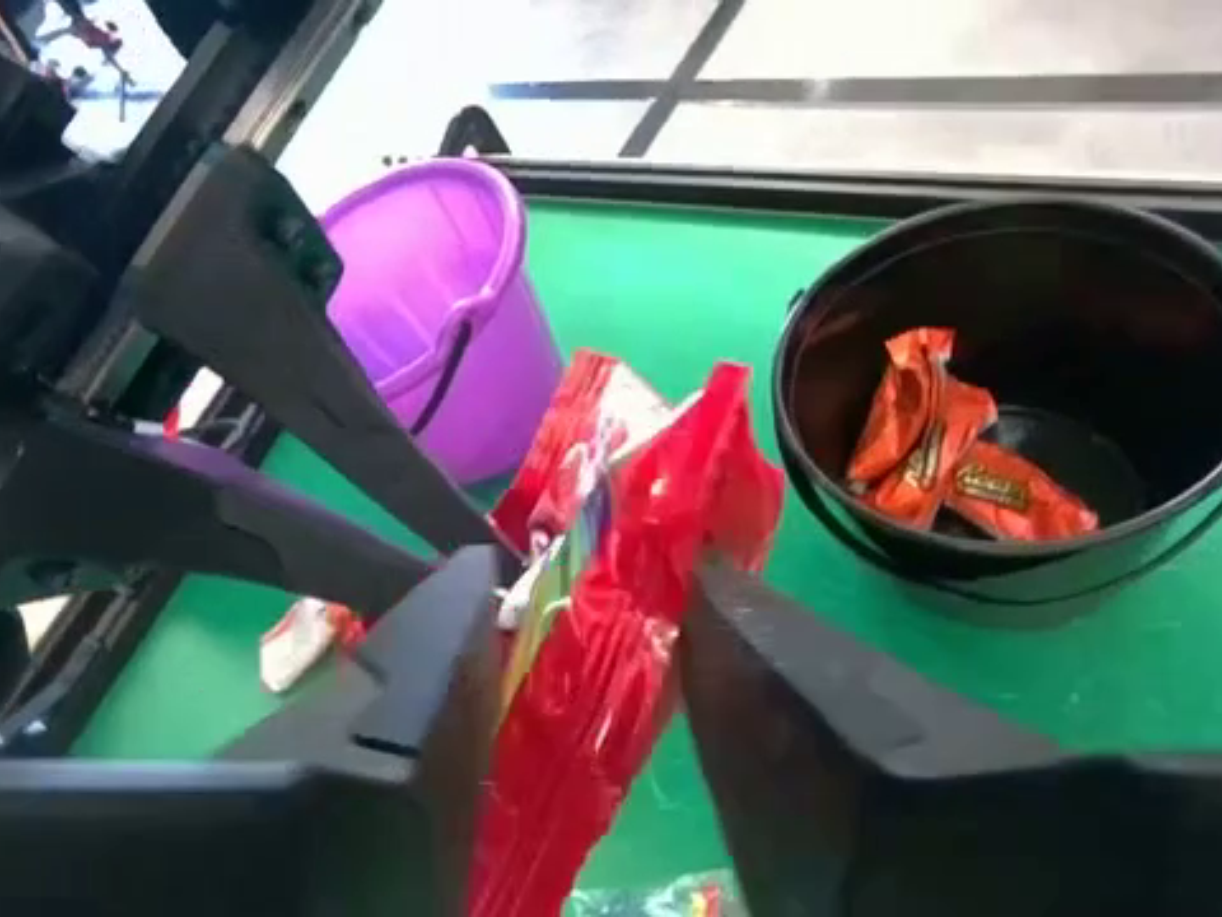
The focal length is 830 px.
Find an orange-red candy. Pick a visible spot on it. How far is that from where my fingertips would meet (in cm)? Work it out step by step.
Where the fingertips would meet: pixel (605, 595), depth ≈ 10.9 cm
Orange-red candy: pixel (905, 396), depth ≈ 34.9 cm
Forward = object depth - fingertip depth = 34.9 - 10.9 = 24.0 cm
Right of the fingertips ≈ 15.0 cm
Down from the fingertips ≈ -4.3 cm
Straight-line distance = sqrt(forward^2 + right^2 + down^2) = sqrt(24.0^2 + 15.0^2 + (-4.3)^2) = 28.6 cm
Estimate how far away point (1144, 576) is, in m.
0.33
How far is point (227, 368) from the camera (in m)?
0.12
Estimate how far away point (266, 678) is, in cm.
47.8
